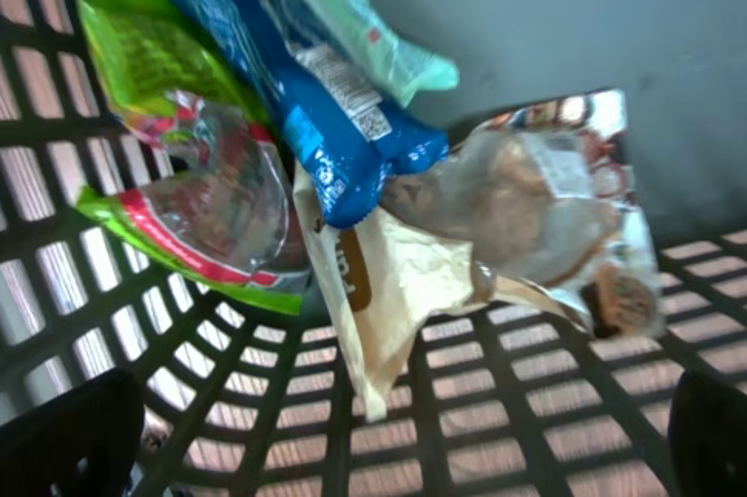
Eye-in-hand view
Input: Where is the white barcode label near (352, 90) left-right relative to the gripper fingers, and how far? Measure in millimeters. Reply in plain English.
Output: Taken left-right from the claw, the white barcode label near (352, 90) is located 20 millimeters left.
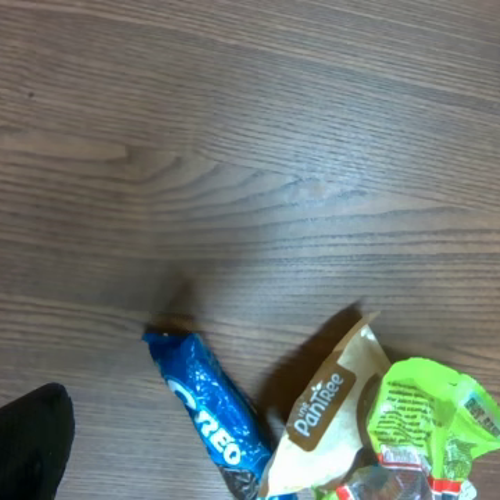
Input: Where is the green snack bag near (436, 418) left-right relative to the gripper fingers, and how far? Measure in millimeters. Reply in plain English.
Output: Taken left-right from the claw, the green snack bag is located 92 millimeters right.
